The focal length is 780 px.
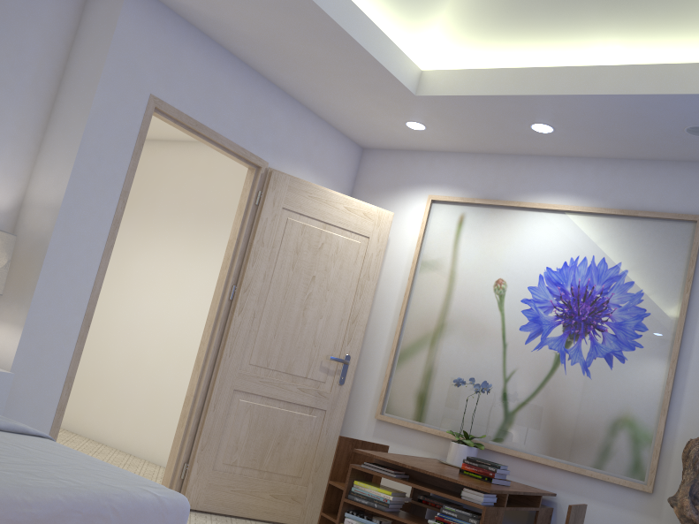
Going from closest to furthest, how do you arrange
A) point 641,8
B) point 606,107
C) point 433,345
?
point 641,8 → point 606,107 → point 433,345

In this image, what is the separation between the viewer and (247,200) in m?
4.63

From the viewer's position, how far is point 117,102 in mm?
3804

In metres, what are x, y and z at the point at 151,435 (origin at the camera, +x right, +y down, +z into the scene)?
(-1.47, 1.29, 5.84)

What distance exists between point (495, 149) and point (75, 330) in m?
2.64

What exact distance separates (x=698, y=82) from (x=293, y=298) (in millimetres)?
2474

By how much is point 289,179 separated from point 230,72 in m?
0.72

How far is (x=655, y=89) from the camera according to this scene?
3549 mm

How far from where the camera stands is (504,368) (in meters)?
4.46

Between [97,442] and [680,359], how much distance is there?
4.34 metres

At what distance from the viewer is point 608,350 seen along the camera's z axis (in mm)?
4165

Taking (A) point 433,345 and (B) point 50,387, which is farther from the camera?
(A) point 433,345

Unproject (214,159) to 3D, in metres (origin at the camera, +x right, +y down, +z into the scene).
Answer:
(-1.07, -0.81, 6.26)

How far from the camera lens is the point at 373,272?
4.92 m

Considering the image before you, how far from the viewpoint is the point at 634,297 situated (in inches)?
164

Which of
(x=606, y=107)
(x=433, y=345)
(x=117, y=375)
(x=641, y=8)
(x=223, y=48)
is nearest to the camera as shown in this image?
(x=641, y=8)

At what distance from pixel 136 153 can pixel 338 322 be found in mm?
1612

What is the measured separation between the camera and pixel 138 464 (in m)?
5.54

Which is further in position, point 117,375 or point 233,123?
point 117,375

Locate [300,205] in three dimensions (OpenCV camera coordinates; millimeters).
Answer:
(-297, -339, 4729)

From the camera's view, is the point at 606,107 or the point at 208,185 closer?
the point at 606,107

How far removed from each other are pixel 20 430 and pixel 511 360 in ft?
9.22

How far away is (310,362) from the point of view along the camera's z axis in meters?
4.73
